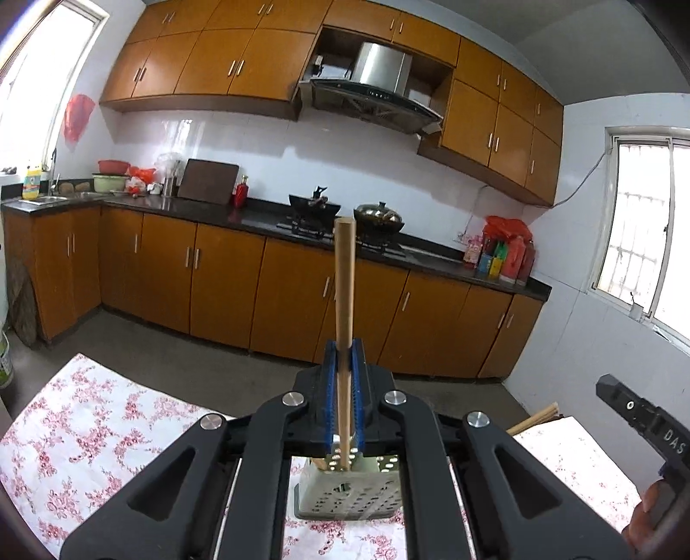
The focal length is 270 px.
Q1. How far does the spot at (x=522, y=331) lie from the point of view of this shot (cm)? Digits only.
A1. 161.6

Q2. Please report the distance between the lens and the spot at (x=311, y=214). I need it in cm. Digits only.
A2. 145.0

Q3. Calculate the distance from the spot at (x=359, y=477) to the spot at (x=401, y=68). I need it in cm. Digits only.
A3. 189.8

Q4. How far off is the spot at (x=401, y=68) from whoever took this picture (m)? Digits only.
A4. 1.268

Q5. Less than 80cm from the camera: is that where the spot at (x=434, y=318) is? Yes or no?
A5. No

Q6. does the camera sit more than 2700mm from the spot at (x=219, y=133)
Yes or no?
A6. No

